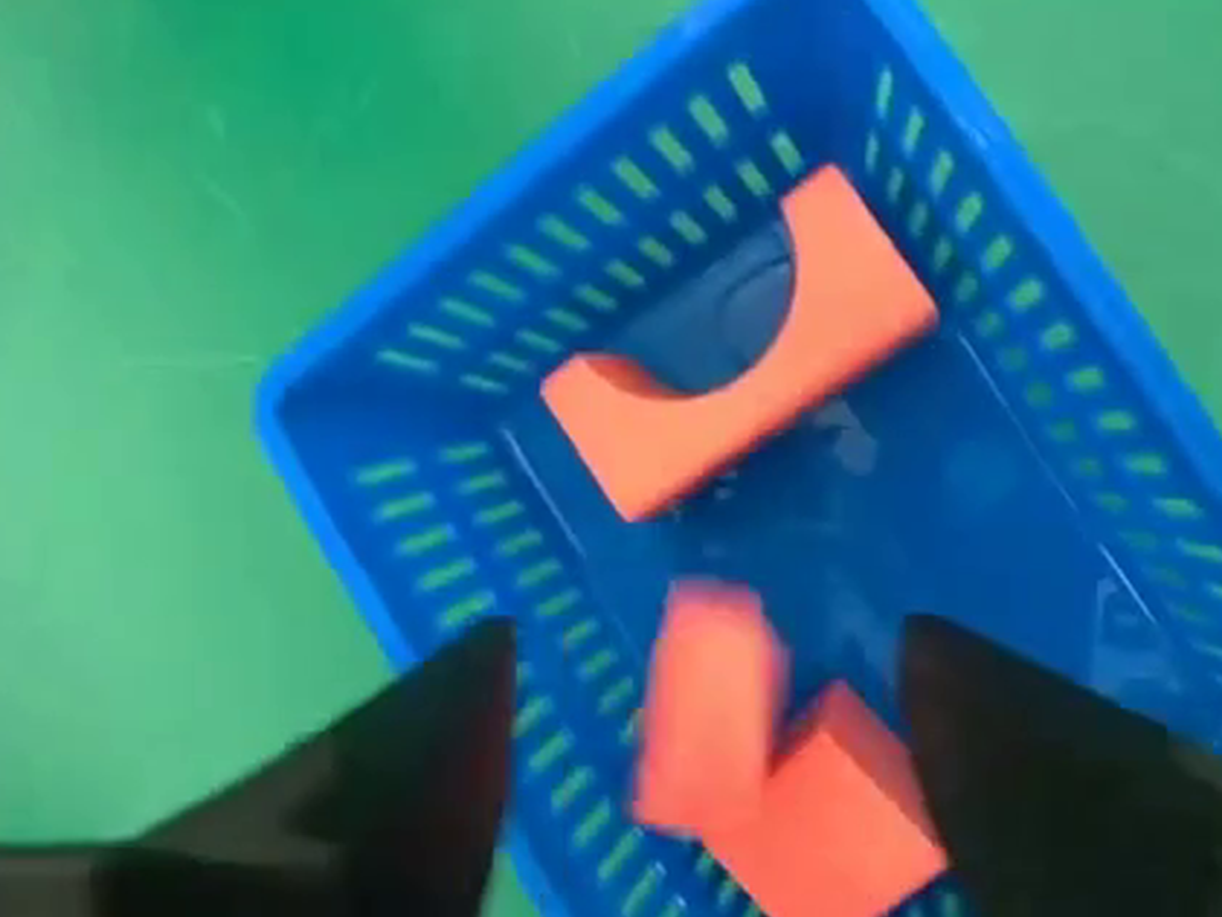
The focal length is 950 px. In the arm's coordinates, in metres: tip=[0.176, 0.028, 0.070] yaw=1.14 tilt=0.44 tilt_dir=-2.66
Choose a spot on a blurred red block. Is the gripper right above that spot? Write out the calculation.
Blurred red block: pixel (703, 718)
Spot straight below the gripper: (807, 554)
Error right in the picture ≈ -0.010 m
Error up in the picture ≈ -0.020 m
Picture right, in the arm's axes = (cos(yaw), sin(yaw)) = (cos(1.14), sin(1.14)) = (0.418, 0.909)
Picture up, in the arm's axes = (-sin(yaw), cos(yaw)) = (-0.909, 0.418)
Move = error right × picture right + error up × picture up = -0.010 × (0.418, 0.909) + (-0.020) × (-0.909, 0.418) = (0.014, -0.017) m
Target = tip + move = (0.176, 0.028) + (0.014, -0.017) = (0.190, 0.011) m
Distance to move = √(0.014² + (-0.017)²) = 0.022 m
Lined up (within 0.02 m)? 0.022 ≥ 0.02, so no
